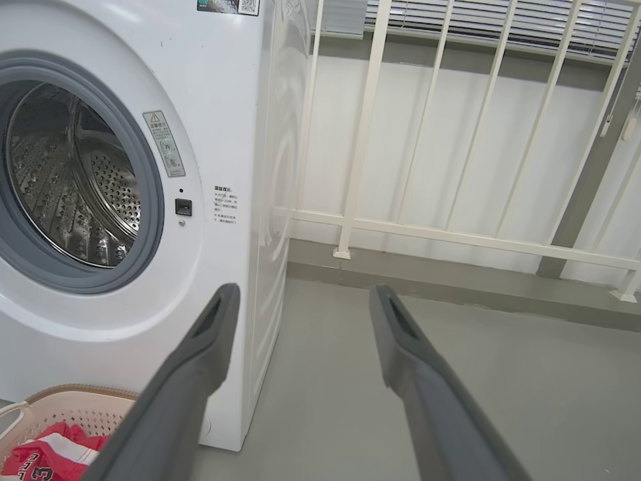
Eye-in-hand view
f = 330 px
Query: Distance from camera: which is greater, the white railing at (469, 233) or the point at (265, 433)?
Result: white railing at (469, 233)
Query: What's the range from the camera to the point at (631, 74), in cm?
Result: 127.6
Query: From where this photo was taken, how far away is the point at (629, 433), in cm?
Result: 77.2
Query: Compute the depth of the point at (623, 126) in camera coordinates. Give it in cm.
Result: 133.0
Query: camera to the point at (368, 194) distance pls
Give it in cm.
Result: 146.4
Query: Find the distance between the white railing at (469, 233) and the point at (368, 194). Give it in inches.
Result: 18.3
